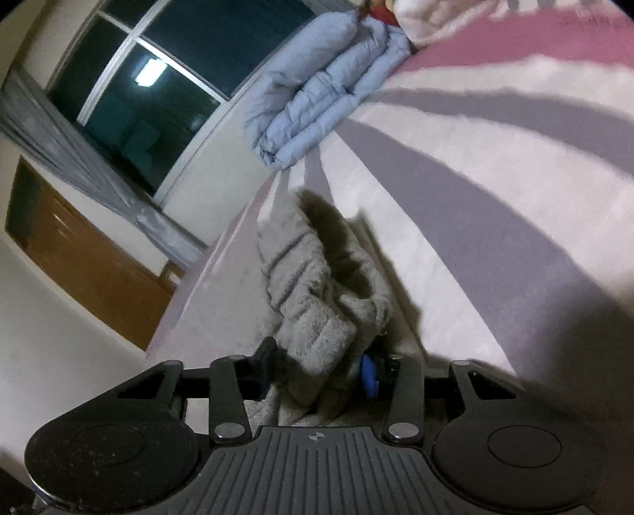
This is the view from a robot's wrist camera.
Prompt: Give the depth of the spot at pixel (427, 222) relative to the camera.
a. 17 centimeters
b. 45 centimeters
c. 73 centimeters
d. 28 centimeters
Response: a.

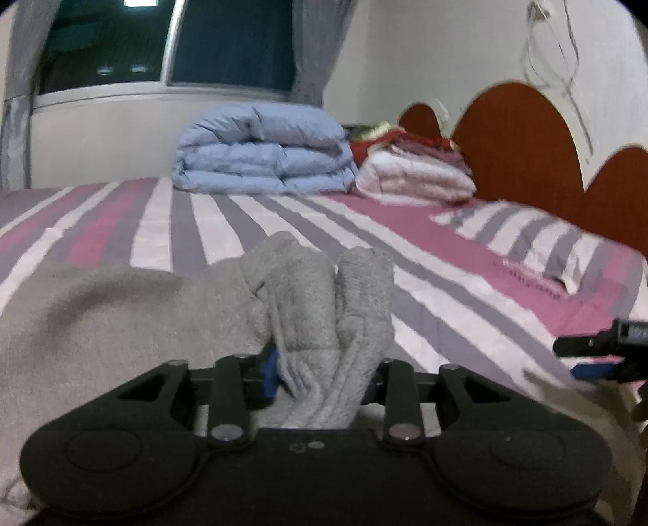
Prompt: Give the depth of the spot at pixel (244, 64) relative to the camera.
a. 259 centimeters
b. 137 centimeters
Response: b.

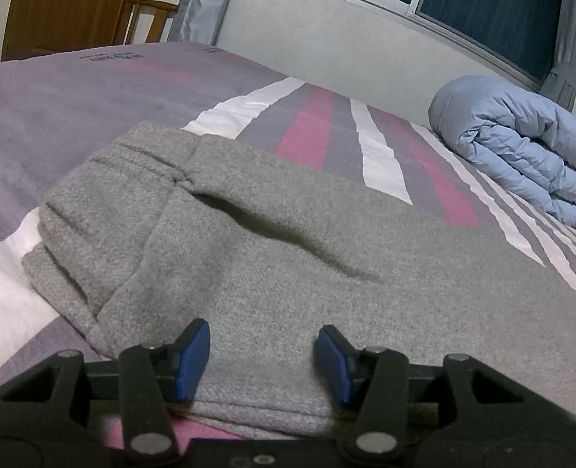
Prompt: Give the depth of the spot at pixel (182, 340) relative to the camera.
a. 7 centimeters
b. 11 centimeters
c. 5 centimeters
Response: b.

